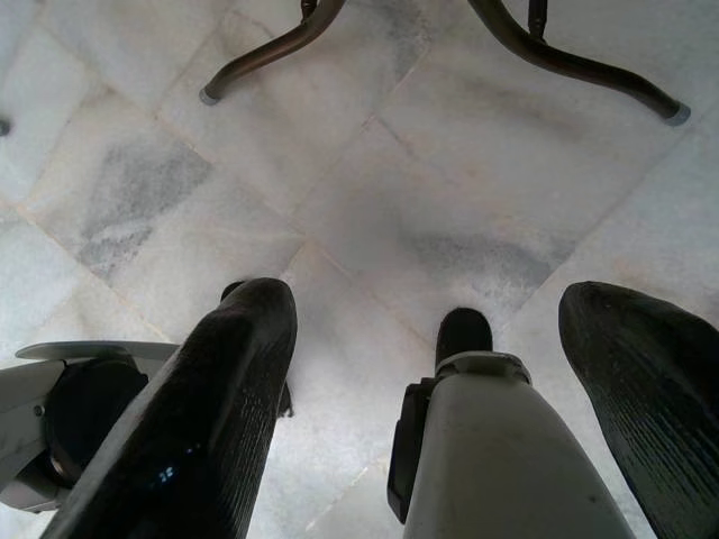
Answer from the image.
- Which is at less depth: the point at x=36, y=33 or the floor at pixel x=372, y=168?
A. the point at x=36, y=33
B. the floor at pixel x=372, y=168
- B
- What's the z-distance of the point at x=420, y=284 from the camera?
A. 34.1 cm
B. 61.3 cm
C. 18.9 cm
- B
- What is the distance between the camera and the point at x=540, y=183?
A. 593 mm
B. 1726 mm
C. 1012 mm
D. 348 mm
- A
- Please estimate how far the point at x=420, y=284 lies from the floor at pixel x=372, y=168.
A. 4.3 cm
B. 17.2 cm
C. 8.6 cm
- B
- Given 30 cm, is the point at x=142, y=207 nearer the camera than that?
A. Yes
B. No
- B
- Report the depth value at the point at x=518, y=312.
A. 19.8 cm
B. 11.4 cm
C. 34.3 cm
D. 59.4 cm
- D
